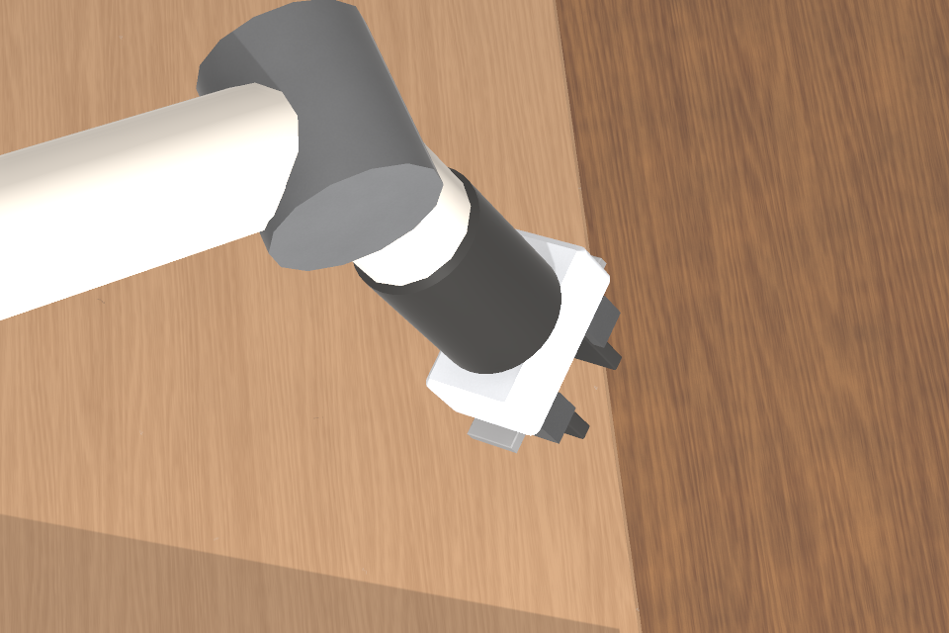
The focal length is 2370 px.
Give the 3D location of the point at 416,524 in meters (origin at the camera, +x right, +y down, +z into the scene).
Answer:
(-0.032, 0.114, 1.299)

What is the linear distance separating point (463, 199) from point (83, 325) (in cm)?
51.9

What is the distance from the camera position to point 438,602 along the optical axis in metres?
1.282

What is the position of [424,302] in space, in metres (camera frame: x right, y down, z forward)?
(-0.019, -0.005, 0.890)

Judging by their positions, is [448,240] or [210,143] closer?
[210,143]

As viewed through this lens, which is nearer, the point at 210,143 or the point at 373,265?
the point at 210,143

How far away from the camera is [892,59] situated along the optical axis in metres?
2.132

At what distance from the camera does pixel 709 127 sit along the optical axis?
2.106 metres

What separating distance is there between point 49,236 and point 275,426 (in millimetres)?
584

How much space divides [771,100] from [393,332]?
85.5 cm

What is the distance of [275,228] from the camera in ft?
2.651

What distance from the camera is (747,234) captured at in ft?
6.767

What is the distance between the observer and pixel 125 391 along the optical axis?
1332mm

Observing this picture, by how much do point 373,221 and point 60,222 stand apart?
5.04 inches

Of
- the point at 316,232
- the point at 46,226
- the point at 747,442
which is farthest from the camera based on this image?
the point at 747,442

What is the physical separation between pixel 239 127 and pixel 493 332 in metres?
0.166

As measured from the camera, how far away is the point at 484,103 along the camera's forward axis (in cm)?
140.5

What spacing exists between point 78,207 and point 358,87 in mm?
115

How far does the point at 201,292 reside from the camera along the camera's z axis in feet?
4.451

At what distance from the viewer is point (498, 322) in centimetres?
91.4

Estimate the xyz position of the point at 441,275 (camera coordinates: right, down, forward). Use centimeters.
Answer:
(-1.2, -1.5, 88.0)

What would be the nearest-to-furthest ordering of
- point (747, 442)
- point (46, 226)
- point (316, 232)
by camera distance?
point (46, 226) → point (316, 232) → point (747, 442)

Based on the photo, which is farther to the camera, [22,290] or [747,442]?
[747,442]
